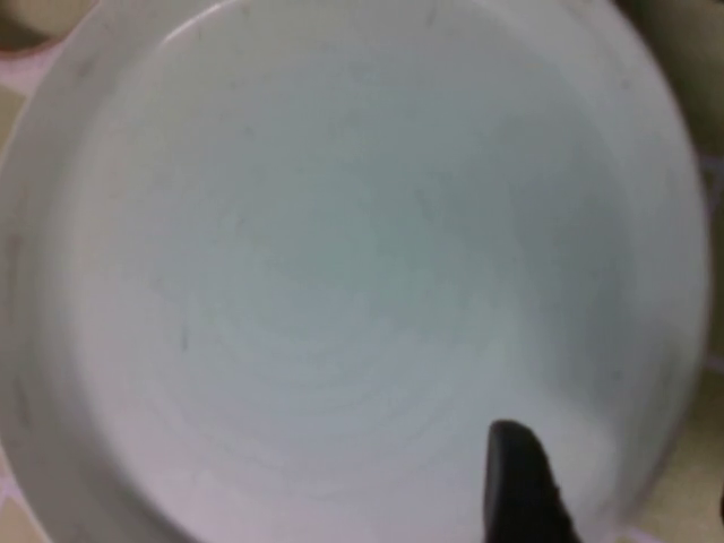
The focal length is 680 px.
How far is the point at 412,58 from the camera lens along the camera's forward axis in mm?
178

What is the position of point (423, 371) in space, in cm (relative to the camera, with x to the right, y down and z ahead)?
(1.6, 2.1, 16.9)

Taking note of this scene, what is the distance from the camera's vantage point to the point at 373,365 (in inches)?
6.82

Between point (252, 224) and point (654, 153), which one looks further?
point (252, 224)

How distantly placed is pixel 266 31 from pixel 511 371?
11.5cm

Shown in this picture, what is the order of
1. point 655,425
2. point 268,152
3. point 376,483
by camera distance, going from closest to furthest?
1. point 655,425
2. point 376,483
3. point 268,152

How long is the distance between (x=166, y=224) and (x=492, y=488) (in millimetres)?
138

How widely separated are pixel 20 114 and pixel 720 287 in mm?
198

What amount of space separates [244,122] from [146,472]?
0.102 m

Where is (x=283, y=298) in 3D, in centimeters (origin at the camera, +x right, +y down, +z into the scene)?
(-2.1, 0.3, 18.4)

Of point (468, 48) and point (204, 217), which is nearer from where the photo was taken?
point (468, 48)

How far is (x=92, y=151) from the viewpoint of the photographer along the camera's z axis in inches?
8.34

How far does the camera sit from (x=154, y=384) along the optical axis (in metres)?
0.195

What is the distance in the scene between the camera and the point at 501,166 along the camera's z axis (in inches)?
6.63

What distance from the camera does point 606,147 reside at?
0.530ft

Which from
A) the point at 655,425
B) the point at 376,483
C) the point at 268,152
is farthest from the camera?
the point at 268,152

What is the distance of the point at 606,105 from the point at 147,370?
140mm

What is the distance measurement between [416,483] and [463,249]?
58mm

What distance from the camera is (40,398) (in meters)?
0.204

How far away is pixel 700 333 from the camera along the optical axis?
14.7 centimetres

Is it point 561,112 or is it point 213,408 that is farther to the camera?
point 213,408

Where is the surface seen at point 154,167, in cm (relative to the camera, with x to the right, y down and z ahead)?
(-6.1, -3.5, 20.3)

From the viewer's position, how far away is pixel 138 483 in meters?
0.193
